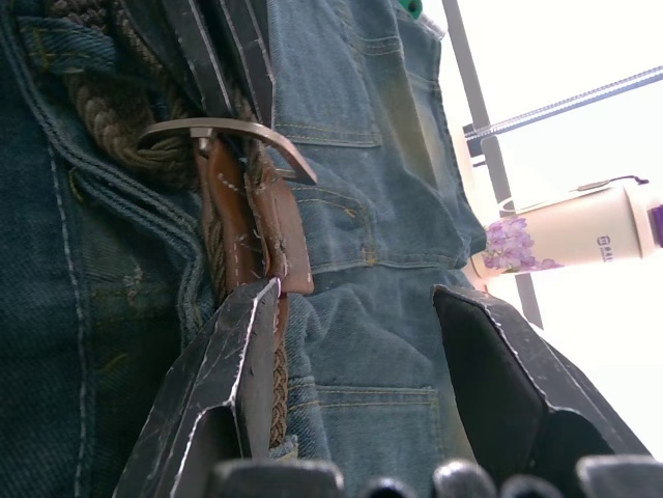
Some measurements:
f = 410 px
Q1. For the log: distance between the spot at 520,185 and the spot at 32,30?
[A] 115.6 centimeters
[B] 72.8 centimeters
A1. B

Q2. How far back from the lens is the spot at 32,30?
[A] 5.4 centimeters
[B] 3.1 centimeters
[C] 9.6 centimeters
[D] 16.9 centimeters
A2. C

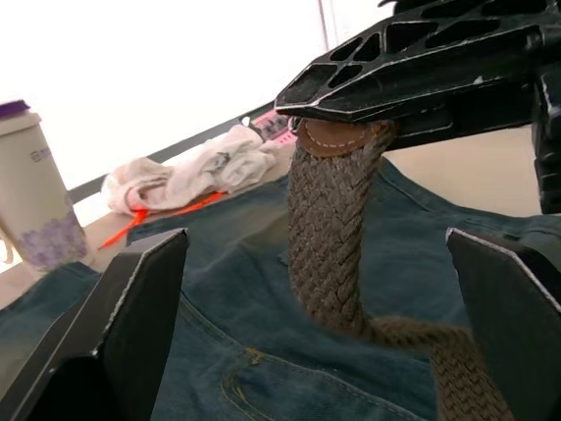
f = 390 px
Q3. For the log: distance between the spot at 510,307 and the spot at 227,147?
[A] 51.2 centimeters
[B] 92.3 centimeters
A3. A

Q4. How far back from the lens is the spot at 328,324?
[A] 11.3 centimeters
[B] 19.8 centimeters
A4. A

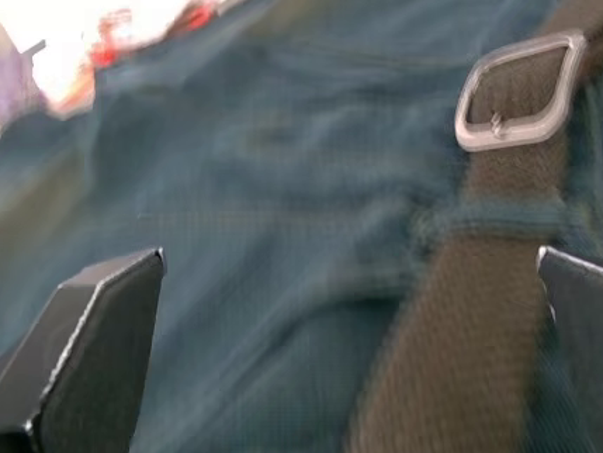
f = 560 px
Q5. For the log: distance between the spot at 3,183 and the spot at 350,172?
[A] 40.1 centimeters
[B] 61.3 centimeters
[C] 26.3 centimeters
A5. C

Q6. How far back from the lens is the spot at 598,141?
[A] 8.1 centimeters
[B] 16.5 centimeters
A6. B

